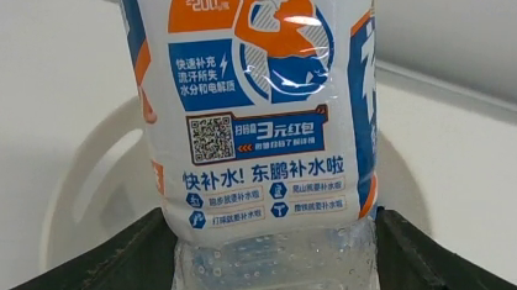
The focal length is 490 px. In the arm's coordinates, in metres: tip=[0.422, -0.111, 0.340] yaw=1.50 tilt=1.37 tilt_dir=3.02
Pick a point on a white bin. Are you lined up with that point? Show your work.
White bin: pixel (85, 185)
Where the gripper would land, going straight down: (276, 221)
Error right in the image: about -0.079 m
Error up in the image: about 0.053 m
Image right, in the arm's axes = (cos(yaw), sin(yaw)) = (cos(1.50), sin(1.50)) = (0.071, 0.997)
Image up, in the arm's axes = (-sin(yaw), cos(yaw)) = (-0.997, 0.071)
Move = error right * image right + error up * image up = -0.079 * (0.071, 0.997) + 0.053 * (-0.997, 0.071) = (-0.058, -0.075) m
Goal = tip + move = (0.422, -0.111) + (-0.058, -0.075) = (0.364, -0.186) m
Length of the move = sqrt((-0.058)^2 + (-0.075)^2) = 0.095 m
Lined up (within 0.02 m)? 0.095 >= 0.02, so no
